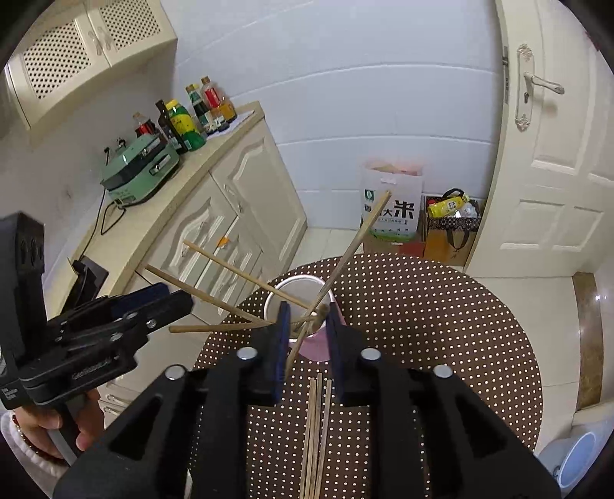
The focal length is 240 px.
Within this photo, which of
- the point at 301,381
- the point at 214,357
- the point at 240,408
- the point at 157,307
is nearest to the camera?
the point at 240,408

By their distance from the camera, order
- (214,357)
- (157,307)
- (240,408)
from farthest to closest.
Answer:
(214,357), (157,307), (240,408)

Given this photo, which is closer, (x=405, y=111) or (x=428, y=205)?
(x=405, y=111)

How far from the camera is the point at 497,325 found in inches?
9.46

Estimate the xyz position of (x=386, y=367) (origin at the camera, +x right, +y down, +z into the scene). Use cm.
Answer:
(2.7, 3.9, 6.9)

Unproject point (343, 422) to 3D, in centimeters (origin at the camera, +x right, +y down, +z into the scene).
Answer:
(4.7, 21.8, 23.9)

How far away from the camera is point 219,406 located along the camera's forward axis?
0.173 feet

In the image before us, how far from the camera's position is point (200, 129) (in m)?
0.830

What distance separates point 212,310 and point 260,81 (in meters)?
0.906

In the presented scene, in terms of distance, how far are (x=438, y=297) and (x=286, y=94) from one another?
0.883 meters

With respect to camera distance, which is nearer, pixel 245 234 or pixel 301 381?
pixel 301 381

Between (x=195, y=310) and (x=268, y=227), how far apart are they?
501 mm

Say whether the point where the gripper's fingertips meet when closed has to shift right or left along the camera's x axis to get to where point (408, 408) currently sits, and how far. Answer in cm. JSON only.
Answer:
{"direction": "right", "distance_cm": 2.8}

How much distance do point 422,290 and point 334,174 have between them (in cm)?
84.9

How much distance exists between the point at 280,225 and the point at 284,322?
1.061 metres

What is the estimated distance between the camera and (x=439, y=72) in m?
0.517

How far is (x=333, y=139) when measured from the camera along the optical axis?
0.905m

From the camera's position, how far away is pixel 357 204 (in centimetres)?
115.9

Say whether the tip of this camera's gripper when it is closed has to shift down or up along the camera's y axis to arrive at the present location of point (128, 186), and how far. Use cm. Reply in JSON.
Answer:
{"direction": "up", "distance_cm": 24.5}

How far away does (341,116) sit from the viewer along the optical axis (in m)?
0.806

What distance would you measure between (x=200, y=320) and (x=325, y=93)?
93.2 cm

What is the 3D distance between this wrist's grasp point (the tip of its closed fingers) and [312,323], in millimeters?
116

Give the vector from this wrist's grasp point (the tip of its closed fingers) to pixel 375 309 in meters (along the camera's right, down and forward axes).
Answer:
(0.098, 0.049, 0.197)

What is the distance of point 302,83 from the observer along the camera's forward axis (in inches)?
28.81

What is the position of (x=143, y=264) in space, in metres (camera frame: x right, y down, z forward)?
(-0.435, 0.038, 0.525)

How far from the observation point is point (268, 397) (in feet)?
0.212

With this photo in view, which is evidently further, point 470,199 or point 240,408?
point 470,199
